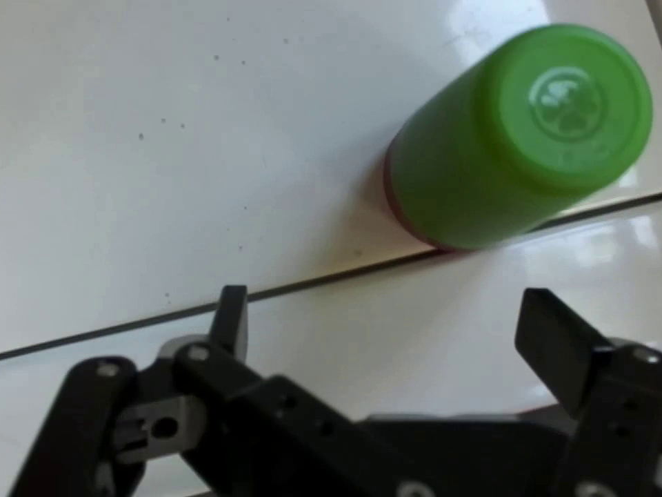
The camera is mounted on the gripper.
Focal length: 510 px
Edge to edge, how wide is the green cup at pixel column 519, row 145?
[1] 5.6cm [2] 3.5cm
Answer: [1]
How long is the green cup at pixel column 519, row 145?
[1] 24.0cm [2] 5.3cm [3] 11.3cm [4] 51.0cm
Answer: [3]
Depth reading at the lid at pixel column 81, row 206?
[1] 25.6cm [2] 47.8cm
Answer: [1]
